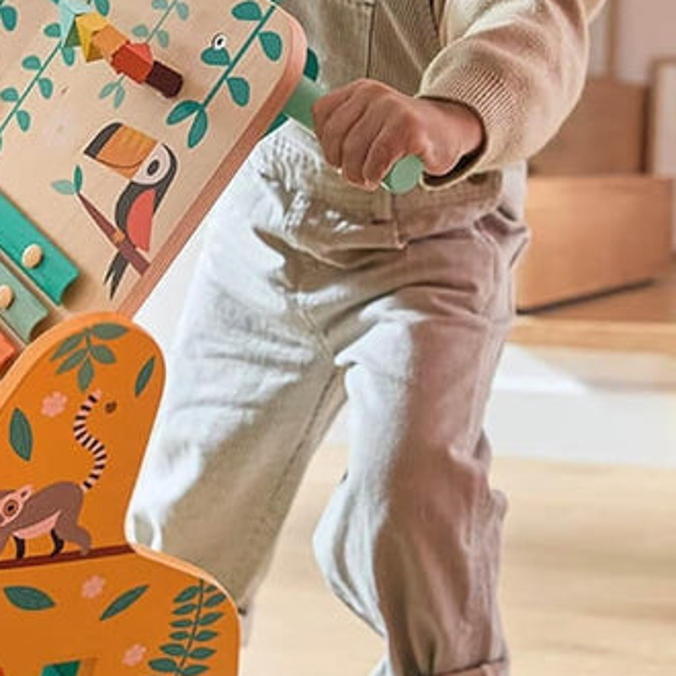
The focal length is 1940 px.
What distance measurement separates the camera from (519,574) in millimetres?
1682

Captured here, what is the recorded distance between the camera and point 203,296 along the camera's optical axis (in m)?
1.25

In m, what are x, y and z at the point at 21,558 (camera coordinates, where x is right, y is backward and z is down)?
(-0.15, -0.89, 0.10)

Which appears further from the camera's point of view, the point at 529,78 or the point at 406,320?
the point at 406,320

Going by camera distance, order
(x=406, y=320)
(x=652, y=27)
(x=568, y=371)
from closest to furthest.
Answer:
(x=406, y=320) → (x=568, y=371) → (x=652, y=27)

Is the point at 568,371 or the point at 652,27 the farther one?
the point at 652,27

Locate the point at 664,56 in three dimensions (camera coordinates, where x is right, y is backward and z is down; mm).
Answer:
(598, -3593, -517)

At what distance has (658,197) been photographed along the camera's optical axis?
3023 millimetres

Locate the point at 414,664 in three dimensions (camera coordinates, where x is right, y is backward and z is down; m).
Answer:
(0.04, -1.15, 0.19)

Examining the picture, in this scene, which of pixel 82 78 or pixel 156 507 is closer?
pixel 82 78

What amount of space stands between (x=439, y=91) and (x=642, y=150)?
2.71 metres

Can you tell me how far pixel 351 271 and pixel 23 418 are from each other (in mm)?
343

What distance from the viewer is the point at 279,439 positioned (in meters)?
1.22

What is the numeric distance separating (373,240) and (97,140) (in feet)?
0.76

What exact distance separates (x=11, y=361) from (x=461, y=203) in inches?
13.3

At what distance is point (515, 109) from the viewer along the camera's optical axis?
37.1 inches

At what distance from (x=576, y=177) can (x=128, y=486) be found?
212 centimetres

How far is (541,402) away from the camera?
7.41 ft

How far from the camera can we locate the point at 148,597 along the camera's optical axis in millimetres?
946

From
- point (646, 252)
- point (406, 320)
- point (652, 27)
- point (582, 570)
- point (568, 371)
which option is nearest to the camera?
point (406, 320)

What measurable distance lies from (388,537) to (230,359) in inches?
7.1

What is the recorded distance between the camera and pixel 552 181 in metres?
2.58

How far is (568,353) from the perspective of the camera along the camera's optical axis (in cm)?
226
